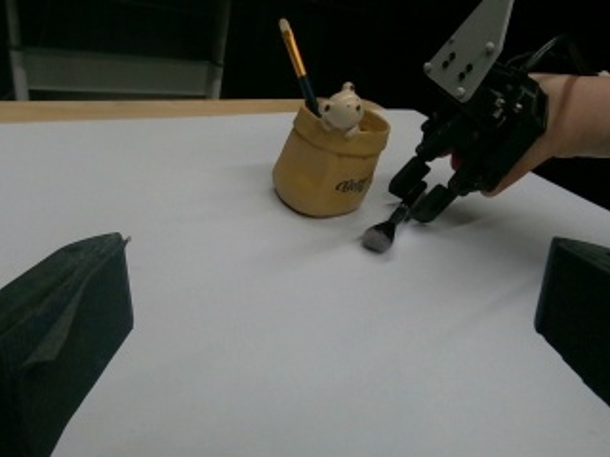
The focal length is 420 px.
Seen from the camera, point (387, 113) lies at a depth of 66 cm.
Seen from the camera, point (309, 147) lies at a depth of 31 cm.
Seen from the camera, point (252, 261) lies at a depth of 28 cm.
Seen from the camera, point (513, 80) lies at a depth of 30 cm.
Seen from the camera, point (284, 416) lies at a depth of 19 cm.
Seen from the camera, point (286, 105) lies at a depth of 62 cm.
